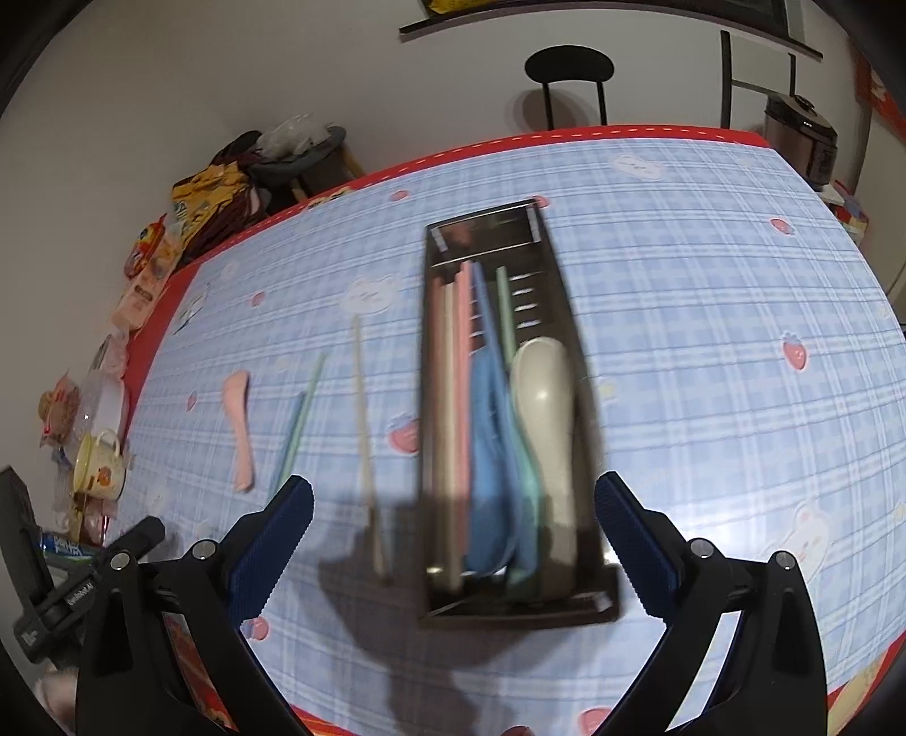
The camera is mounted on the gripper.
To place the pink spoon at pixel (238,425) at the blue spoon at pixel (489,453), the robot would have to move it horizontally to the right in the image.
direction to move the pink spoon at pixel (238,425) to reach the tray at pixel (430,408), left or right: right
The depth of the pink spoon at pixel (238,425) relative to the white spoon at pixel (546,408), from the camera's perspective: farther.
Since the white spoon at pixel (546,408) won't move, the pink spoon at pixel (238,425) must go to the right in the image to meet it.
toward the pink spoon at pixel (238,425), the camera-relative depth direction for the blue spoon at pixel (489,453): farther
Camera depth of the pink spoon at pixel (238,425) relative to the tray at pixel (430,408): farther.
